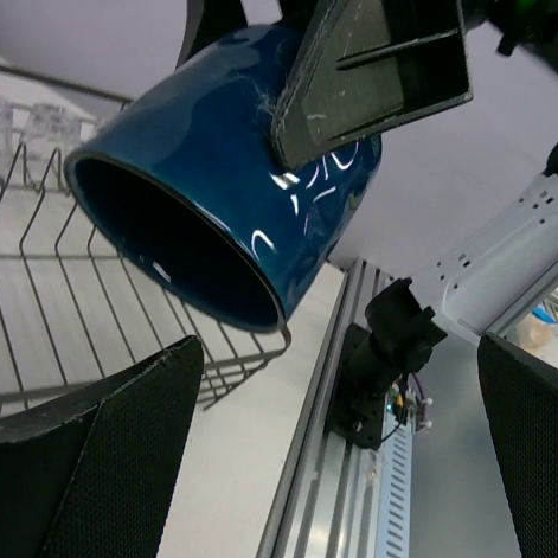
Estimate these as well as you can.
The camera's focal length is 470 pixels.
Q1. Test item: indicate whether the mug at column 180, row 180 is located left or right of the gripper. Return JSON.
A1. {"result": "left"}

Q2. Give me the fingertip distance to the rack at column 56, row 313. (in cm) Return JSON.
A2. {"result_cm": 39.3}

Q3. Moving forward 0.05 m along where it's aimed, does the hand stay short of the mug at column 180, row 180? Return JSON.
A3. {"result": false}

